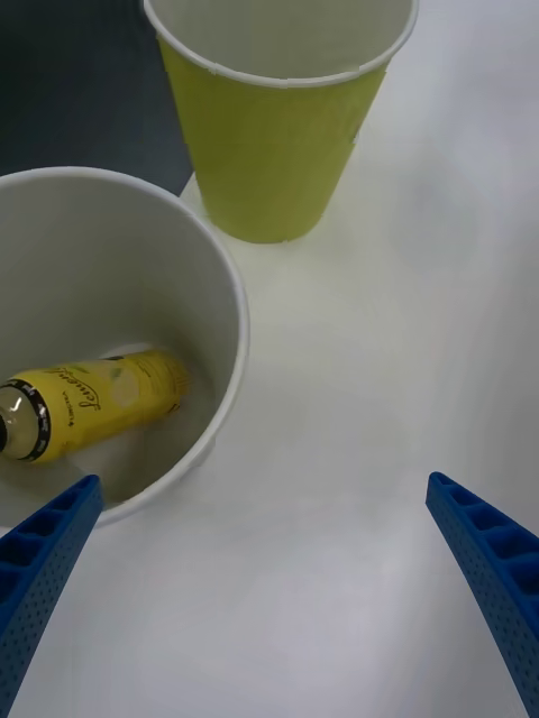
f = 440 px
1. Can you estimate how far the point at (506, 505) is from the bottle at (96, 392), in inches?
I'd say 15.7in.
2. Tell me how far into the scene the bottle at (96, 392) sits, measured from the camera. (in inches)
Around 12.5in.
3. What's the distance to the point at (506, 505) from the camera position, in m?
Somewhere near 0.436m.
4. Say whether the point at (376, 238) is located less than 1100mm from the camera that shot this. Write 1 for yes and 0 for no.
1
